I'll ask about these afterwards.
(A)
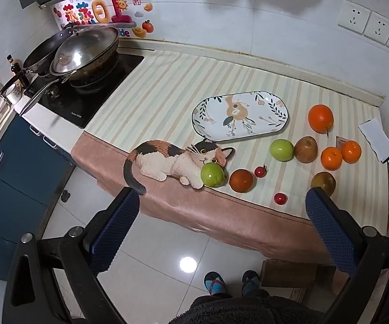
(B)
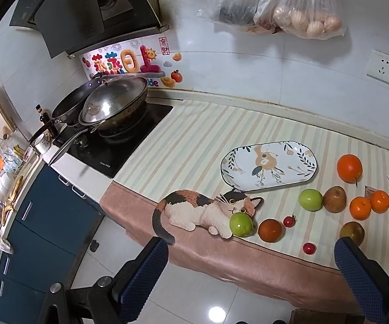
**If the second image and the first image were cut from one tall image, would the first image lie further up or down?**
down

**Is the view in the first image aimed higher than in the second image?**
no

